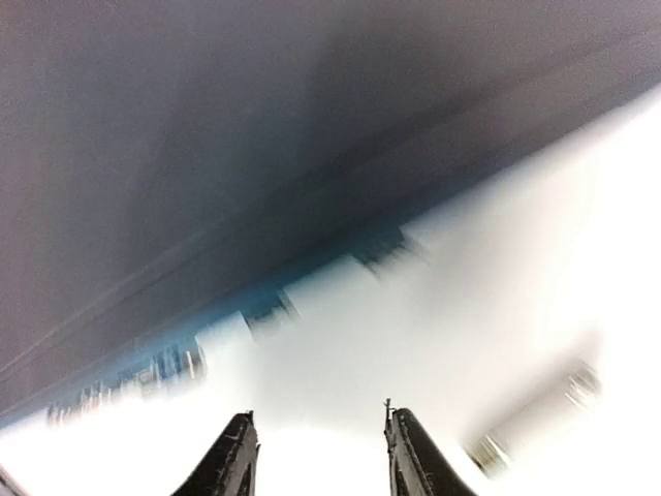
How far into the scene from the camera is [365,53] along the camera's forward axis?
0.076 m

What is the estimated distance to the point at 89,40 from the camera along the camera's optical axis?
0.291ft

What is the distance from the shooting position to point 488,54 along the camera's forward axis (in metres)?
0.072

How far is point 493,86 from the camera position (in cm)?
7.2

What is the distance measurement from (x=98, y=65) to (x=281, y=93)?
6.6cm

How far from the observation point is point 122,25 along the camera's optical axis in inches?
3.41

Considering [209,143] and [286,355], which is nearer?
[209,143]

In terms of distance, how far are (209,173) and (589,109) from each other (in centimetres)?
9.7

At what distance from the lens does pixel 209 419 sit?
0.411 ft

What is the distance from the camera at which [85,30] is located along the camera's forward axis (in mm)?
89

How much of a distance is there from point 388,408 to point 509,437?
5.0cm

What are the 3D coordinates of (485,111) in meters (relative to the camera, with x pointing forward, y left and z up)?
(0.072, -0.037, 0.032)

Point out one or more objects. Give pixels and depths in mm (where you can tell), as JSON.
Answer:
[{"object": "sockets", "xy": [270, 311]}, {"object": "switch", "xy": [259, 135], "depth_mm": 79}]

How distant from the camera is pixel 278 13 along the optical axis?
0.260 ft

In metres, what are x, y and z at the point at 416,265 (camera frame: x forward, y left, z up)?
(0.115, -0.031, -0.005)

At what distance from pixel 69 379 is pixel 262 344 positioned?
2.70 inches

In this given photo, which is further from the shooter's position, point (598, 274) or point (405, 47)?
point (598, 274)
